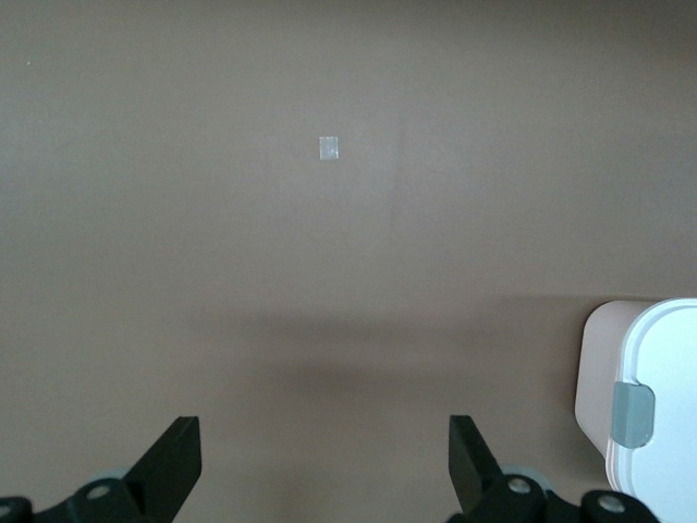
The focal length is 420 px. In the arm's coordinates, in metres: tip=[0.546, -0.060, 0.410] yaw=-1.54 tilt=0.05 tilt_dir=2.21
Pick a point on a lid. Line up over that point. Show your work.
Lid: pixel (651, 457)
Where the gripper would land: (358, 276)
Offset right in the image ≈ 0.304 m
Offset up in the image ≈ -0.173 m
Image right, in the arm's axes = (cos(yaw), sin(yaw)) = (cos(-1.54), sin(-1.54)) = (0.031, -1.000)
Image up, in the arm's axes = (-sin(yaw), cos(yaw)) = (1.000, 0.031)
Move = offset right · image right + offset up · image up = 0.304 · (0.031, -1.000) + (-0.173) · (1.000, 0.031) = (-0.164, -0.309) m
Goal = tip + move = (0.546, -0.060) + (-0.164, -0.309) = (0.382, -0.369) m
Length of the move = √((-0.164)² + (-0.309)²) = 0.350 m
Lined up before the move (within 0.02 m)? 0.350 ≥ 0.02, so no
